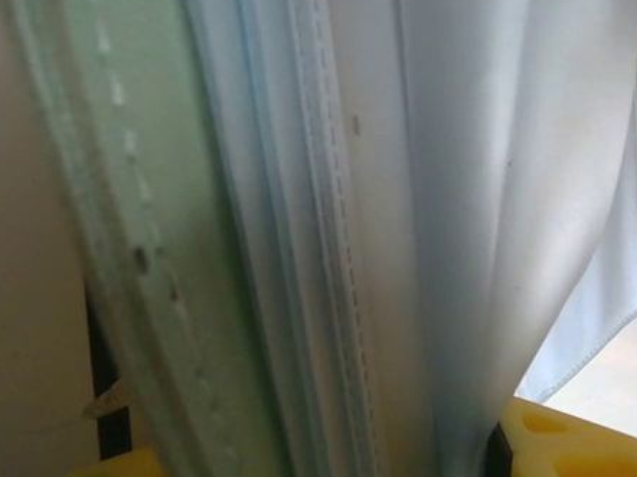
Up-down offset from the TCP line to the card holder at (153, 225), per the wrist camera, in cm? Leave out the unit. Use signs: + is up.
+4.7
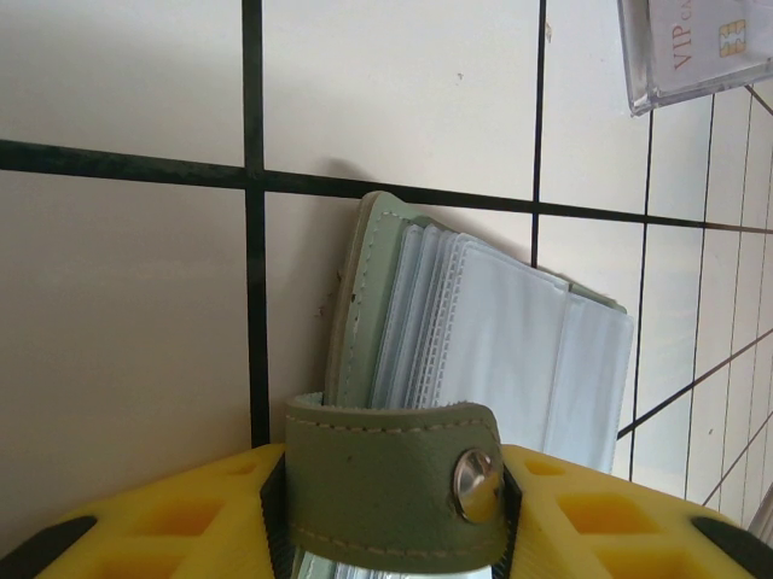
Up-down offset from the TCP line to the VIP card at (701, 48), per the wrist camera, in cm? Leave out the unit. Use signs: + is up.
+7.6
